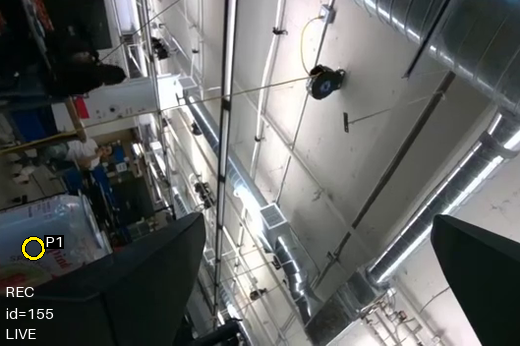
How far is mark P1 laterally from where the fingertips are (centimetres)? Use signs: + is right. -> -18.3
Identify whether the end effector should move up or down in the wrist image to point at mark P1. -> down
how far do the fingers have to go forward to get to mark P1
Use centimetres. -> 8.4
